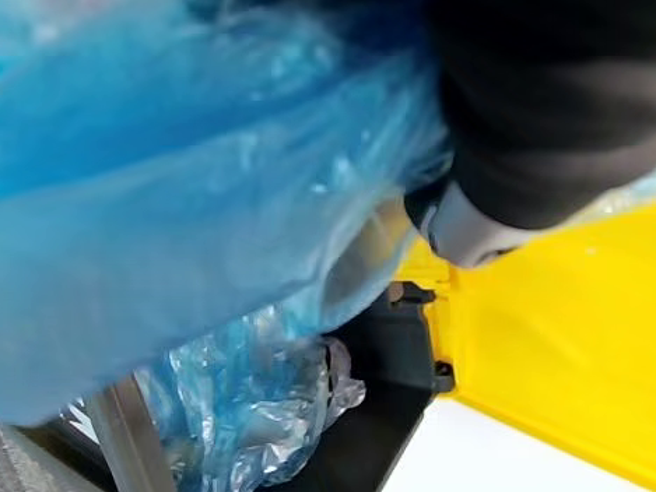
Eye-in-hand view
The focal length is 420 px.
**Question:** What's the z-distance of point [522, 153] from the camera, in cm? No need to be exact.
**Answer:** 6 centimetres

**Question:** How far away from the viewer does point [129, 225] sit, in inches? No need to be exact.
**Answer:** 4 inches

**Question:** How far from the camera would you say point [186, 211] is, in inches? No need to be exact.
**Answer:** 3 inches

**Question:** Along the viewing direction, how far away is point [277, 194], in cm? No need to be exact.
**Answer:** 8 centimetres

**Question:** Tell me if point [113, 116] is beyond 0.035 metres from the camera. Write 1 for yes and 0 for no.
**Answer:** 1

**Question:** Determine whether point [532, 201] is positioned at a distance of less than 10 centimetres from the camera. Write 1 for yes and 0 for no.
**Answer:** 1

